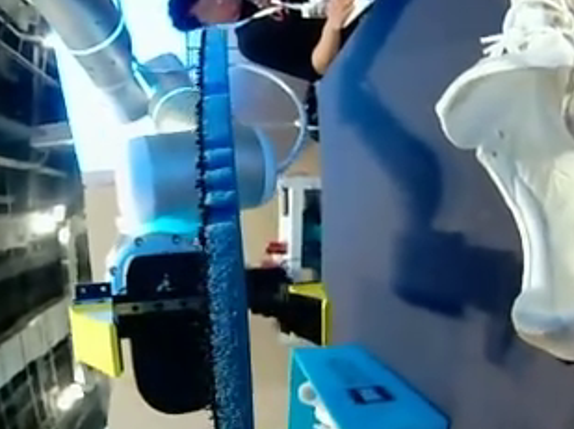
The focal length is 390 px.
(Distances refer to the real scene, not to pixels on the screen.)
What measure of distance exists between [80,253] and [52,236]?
57.7 centimetres

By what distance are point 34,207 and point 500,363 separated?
649.5 centimetres

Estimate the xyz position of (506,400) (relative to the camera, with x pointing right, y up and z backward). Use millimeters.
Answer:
(221, -168, -310)

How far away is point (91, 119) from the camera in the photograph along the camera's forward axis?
179.5cm

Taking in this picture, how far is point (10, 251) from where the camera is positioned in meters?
4.679

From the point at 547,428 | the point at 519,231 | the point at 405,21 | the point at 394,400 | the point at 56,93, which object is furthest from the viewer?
the point at 56,93

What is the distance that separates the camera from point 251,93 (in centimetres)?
217.5

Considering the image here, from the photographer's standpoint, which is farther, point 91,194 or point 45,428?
point 45,428

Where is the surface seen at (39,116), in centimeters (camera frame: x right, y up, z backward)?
(-392.2, 178.8, -538.0)

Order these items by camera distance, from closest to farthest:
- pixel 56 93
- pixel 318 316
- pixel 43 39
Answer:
pixel 318 316 < pixel 43 39 < pixel 56 93

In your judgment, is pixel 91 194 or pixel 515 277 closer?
pixel 515 277

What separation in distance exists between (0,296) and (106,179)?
152.42 inches

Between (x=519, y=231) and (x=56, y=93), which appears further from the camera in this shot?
(x=56, y=93)

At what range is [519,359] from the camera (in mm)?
304

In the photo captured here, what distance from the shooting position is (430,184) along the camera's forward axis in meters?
0.500

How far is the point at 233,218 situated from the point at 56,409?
7.116m

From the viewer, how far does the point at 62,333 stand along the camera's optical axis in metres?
5.713

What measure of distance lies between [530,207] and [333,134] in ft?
2.460

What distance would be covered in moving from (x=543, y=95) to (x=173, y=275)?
0.268 m

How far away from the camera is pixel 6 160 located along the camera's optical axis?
4.636 m

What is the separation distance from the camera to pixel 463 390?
0.383 m

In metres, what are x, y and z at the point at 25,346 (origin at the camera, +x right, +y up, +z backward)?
(-3.957, -1.862, -4.733)

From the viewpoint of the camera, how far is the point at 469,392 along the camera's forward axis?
0.372m
